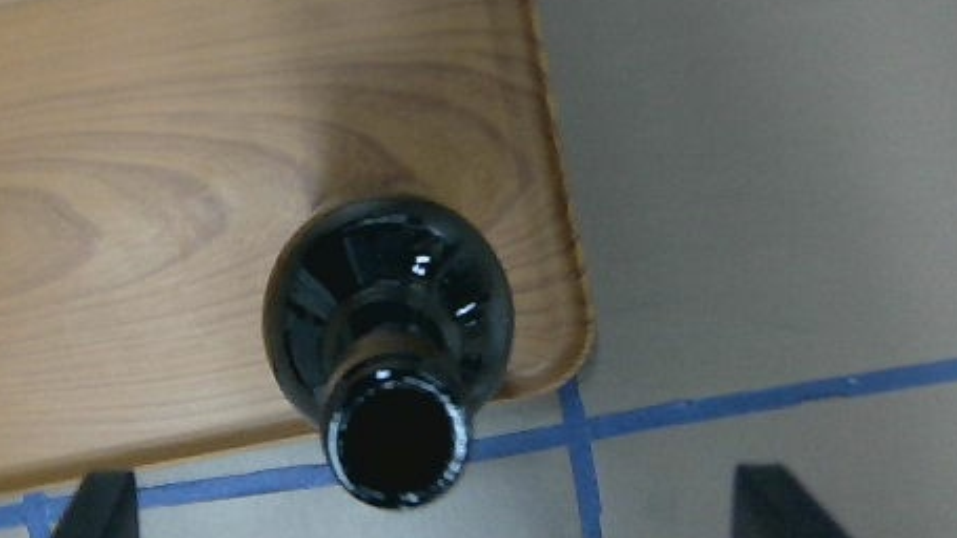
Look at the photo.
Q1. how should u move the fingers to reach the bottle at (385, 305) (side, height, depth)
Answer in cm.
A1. 0.3 cm to the left, 0.0 cm up and 10.9 cm forward, gripper frame.

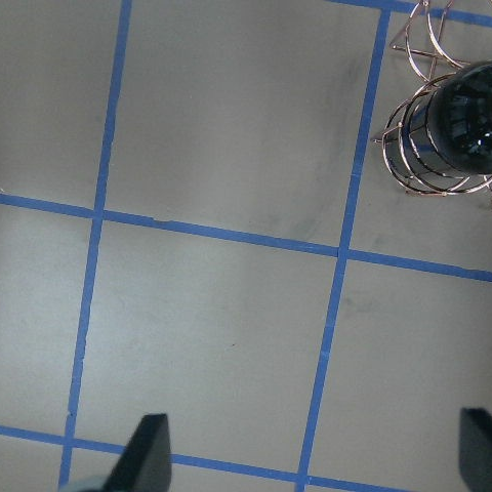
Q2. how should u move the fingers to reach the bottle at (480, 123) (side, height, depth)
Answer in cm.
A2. 11.0 cm to the right, 12.0 cm up and 13.5 cm forward, gripper frame.

